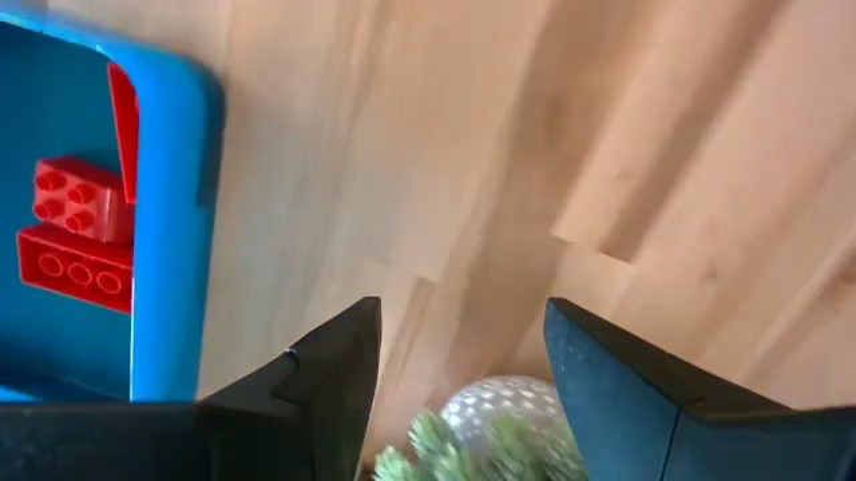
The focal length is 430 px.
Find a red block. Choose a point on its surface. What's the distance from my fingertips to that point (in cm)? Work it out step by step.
Where the fingertips would meet: pixel (471, 320), depth ≈ 11.0 cm
Red block: pixel (78, 202), depth ≈ 21.5 cm
Ahead = object depth - fingertip depth = 21.5 - 11.0 = 10.5 cm
Right of the fingertips ≈ -18.7 cm
Down from the fingertips ≈ -4.0 cm
Total distance = sqrt(ahead^2 + right^2 + down^2) = sqrt(10.5^2 + (-18.7)^2 + (-4.0)^2) = 21.8 cm
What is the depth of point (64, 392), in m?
0.293
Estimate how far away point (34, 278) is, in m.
0.235
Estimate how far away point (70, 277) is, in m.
0.235
